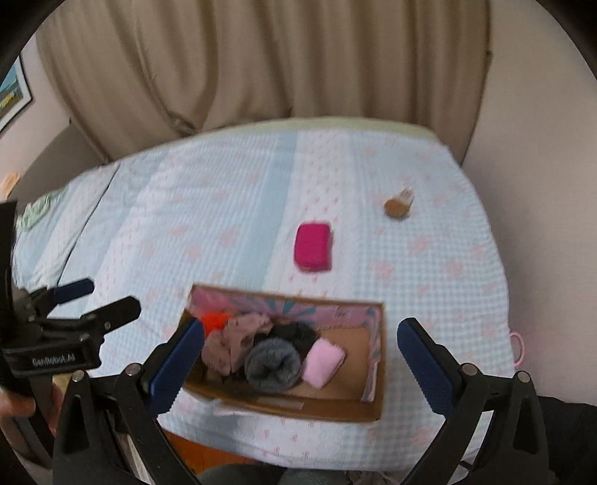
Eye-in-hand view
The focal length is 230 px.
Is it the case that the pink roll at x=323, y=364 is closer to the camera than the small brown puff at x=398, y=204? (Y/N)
Y
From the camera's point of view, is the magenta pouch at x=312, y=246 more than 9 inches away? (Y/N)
Y
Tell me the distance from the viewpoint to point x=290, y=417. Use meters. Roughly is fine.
0.22
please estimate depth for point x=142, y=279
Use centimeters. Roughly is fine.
48
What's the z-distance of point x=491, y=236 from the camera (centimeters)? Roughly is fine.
41
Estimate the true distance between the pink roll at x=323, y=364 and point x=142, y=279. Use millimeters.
478
